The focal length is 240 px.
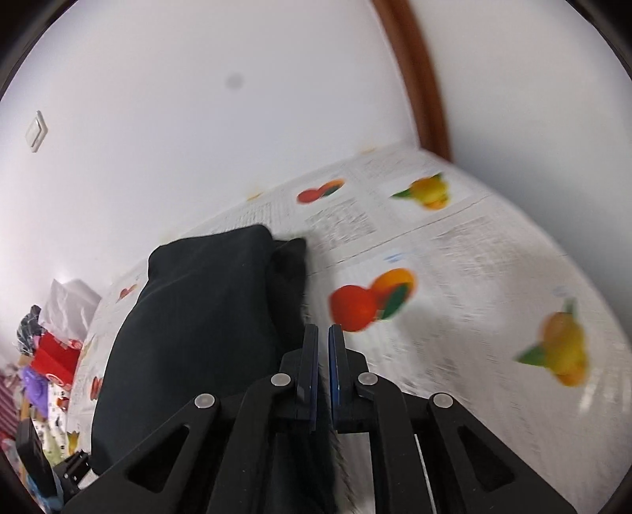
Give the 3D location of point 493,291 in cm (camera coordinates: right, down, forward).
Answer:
(15.0, 1.9, 17.3)

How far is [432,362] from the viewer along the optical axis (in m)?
0.16

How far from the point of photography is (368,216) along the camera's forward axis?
0.30 metres

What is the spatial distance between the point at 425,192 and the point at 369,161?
0.530 feet

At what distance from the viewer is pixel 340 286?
0.24 meters

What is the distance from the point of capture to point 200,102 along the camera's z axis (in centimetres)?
33.3

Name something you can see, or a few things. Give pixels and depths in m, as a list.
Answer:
- desk (494,277): 0.181 m
- fruit-print cloth (454,245): 0.222 m
- dark garment (205,308): 0.176 m

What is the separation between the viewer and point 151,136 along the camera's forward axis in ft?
1.13

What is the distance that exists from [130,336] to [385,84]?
567 millimetres

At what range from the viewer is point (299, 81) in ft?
1.14

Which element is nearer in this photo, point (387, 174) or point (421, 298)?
point (421, 298)

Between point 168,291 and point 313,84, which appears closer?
point 168,291

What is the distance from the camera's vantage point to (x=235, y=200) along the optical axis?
0.48 metres

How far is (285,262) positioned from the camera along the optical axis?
24.3cm

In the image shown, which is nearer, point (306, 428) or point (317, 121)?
point (306, 428)

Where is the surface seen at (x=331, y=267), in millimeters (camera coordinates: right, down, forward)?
(12, -2, 263)

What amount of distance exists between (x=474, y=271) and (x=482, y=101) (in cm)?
29.9

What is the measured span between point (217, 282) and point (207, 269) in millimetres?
32
